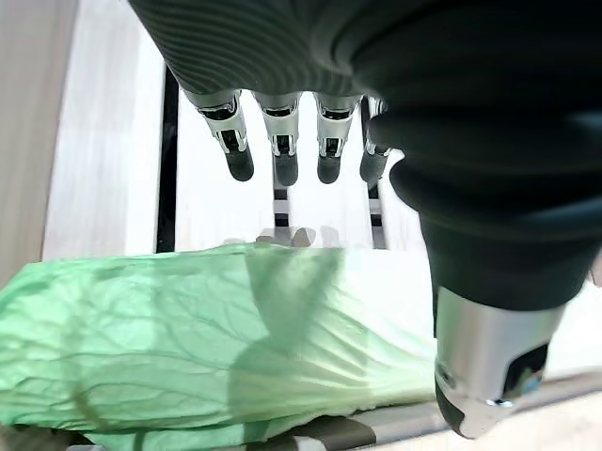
**Question:** What's the distance from my viewpoint to the surface at (249, 406)?
**Answer:** Around 0.121 metres.

**Question:** I want to know how far the surface at (345, 124) is from the camera.
**Answer:** Around 0.147 metres.

**Question:** the depth at the surface at (186, 241)?
**Answer:** Around 0.208 metres.

**Question:** What distance is there between the surface at (345, 124) and the surface at (460, 323)?
**Answer:** Around 0.110 metres.

**Question:** Quick sanity check: the surface at (166, 356) more than 0.065 metres out from the camera? (Y/N)
**Answer:** Y.

